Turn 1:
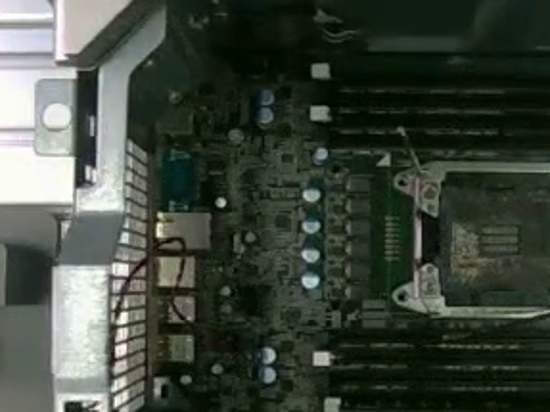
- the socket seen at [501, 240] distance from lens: 0.36 m.
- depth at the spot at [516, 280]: 0.36 m.
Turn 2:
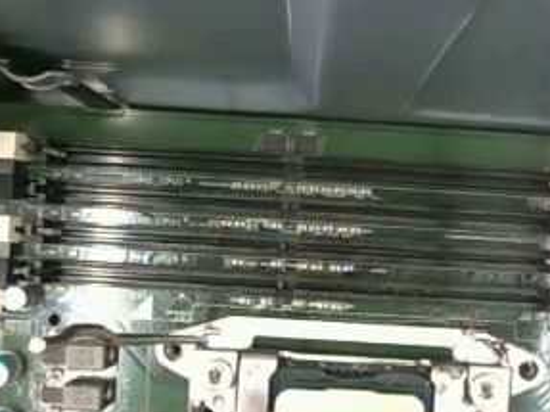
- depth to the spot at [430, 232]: 0.20 m.
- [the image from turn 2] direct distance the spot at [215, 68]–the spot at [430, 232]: 0.07 m.
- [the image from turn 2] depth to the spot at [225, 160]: 0.21 m.
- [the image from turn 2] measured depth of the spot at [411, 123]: 0.20 m.
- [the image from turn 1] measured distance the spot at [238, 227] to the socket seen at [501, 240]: 0.13 m.
